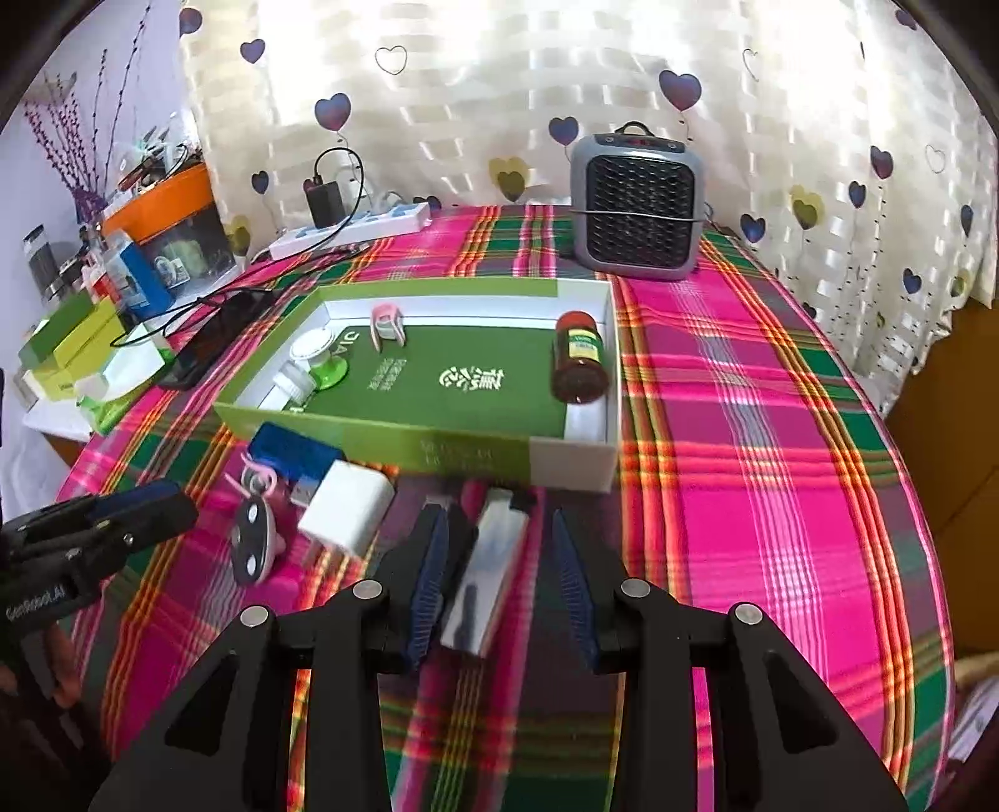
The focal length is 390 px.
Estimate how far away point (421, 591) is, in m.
0.081
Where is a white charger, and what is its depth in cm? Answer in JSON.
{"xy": [347, 506], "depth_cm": 16.0}
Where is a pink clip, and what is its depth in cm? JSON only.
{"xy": [388, 322], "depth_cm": 26.9}
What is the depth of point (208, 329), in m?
0.334
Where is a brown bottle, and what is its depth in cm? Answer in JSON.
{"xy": [579, 360], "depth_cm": 19.2}
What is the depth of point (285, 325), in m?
0.258
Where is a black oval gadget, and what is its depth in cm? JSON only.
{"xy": [251, 541], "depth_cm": 14.9}
